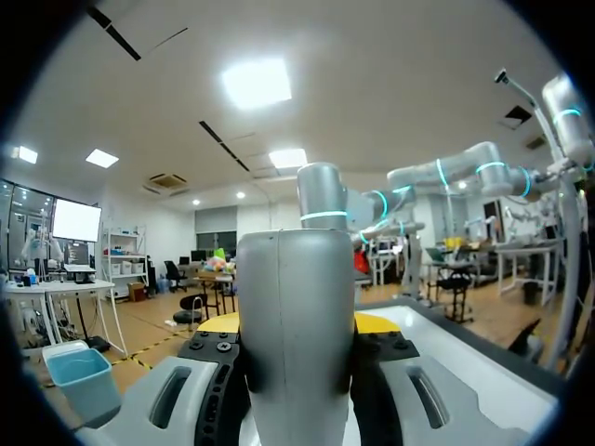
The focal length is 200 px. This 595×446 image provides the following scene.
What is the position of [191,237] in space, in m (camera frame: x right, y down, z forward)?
(-3.375, 0.234, 5.373)

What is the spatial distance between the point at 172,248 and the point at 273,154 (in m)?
4.158

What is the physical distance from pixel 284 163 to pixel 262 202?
2.114 meters

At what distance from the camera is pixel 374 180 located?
4.346 meters

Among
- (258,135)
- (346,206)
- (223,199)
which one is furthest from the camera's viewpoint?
(223,199)

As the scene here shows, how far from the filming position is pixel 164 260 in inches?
175.53

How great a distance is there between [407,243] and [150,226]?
555.0 cm

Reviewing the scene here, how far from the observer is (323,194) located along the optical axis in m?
0.383

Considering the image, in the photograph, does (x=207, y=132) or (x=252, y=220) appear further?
(x=252, y=220)

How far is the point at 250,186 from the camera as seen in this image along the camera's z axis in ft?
13.886

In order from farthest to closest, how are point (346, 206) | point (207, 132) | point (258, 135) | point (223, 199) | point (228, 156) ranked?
point (223, 199)
point (228, 156)
point (258, 135)
point (207, 132)
point (346, 206)

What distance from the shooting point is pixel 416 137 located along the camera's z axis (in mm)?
2478

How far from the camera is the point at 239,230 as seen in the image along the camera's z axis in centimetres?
527.3

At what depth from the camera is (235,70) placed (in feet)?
4.090

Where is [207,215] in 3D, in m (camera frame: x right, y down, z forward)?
(-2.817, -0.439, 5.405)

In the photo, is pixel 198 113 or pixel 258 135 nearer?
pixel 198 113

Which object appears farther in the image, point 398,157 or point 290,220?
point 290,220

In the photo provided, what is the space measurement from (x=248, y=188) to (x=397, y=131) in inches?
130.65

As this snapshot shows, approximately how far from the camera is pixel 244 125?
7.321ft

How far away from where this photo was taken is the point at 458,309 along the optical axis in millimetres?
1792

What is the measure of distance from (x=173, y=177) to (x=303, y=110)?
2955 mm

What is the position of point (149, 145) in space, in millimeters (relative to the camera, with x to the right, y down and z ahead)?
(-2267, -1253, 2062)

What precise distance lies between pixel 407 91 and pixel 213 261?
3.003m
